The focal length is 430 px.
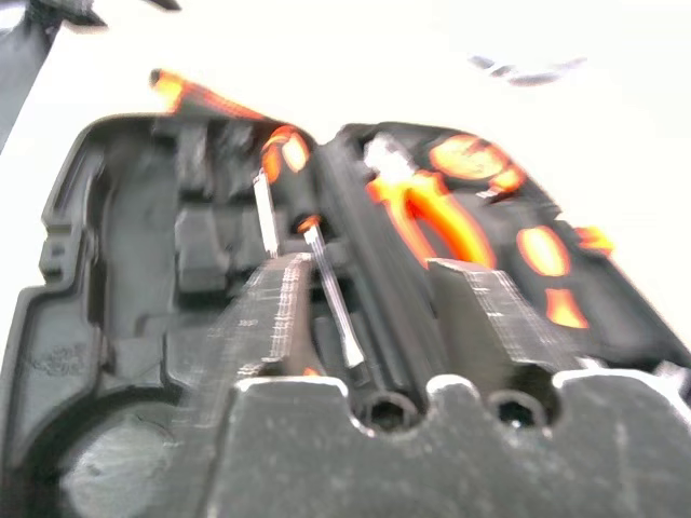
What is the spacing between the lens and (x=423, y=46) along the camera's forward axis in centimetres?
53.3

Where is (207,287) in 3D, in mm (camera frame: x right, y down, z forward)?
(-54, 13, 172)

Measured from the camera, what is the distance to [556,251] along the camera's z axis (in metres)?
0.23

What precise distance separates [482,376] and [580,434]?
0.081ft

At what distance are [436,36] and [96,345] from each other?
1.823 ft

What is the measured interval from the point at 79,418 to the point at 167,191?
0.425 feet

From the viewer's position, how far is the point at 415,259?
0.20 meters

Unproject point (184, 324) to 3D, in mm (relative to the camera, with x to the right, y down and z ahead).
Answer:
(-63, 27, 170)

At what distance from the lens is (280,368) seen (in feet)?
0.21

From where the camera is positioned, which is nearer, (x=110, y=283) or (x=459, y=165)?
(x=110, y=283)

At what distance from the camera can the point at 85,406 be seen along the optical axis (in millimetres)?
134

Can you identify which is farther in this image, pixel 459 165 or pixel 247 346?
pixel 459 165

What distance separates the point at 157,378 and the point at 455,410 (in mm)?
122

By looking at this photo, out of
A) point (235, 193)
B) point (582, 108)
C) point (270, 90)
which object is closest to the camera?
point (235, 193)

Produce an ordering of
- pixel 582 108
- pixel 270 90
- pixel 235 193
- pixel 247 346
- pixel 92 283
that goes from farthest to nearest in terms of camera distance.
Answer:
1. pixel 582 108
2. pixel 270 90
3. pixel 235 193
4. pixel 92 283
5. pixel 247 346

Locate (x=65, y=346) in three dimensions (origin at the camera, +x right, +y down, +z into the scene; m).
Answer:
(-0.096, 0.032, 0.145)

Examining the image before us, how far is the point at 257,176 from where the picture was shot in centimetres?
24.0

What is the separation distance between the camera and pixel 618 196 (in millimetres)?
350

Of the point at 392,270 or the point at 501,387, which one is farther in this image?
the point at 392,270

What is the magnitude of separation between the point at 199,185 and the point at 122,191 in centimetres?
4.3

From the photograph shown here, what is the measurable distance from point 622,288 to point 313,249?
0.523 feet

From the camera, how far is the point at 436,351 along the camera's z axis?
0.548 ft

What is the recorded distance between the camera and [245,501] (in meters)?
0.04
